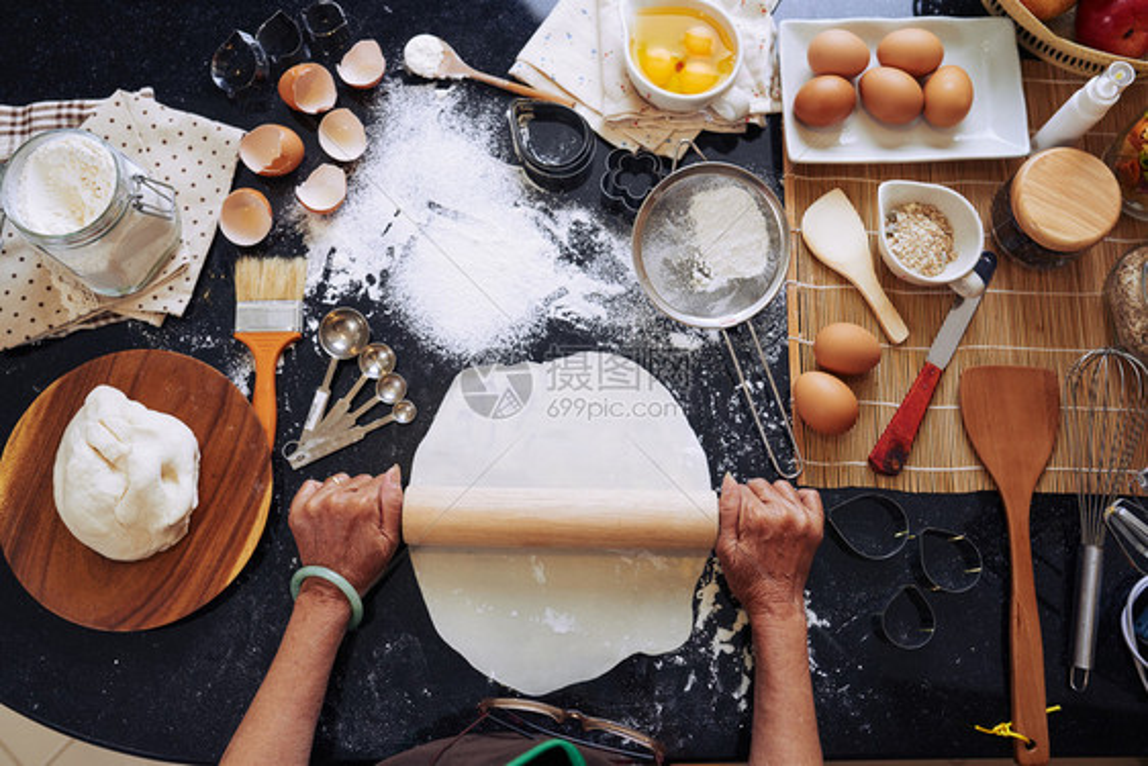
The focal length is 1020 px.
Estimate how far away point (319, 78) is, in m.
0.883
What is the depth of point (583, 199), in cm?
88.1
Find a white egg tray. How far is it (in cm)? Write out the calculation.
Position in the image: (918, 135)
Edge pixels: (783, 101), (1022, 92)
Apparent span = √((1022 − 783)² + (101 − 92)²) = 239 px
Actual span ≈ 20.5 cm
Depth = focal length × actual span / apparent span = 1020 × 20.5 / 239 = 87.5 cm
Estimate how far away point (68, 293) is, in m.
0.851
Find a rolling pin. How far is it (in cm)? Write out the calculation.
Position in the image: (558, 517)
Edge pixels: (403, 517), (713, 521)
Apparent span = √((713 − 403)² + (521 − 517)²) = 310 px
Actual span ≈ 24.1 cm
Depth = focal length × actual span / apparent span = 1020 × 24.1 / 310 = 79.3 cm
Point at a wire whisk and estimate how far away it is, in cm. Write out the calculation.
Position in the image: (1102, 470)
Edge pixels: (1077, 687), (1114, 348)
Apparent span = √((1114 − 1077)² + (687 − 348)²) = 341 px
Actual span ≈ 28.4 cm
Depth = focal length × actual span / apparent span = 1020 × 28.4 / 341 = 85.0 cm
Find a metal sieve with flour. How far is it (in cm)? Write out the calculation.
Position in the image: (715, 262)
Edge pixels: (691, 144), (785, 474)
Apparent span = √((785 − 691)² + (474 − 144)²) = 343 px
Actual span ≈ 29.1 cm
Depth = focal length × actual span / apparent span = 1020 × 29.1 / 343 = 86.5 cm
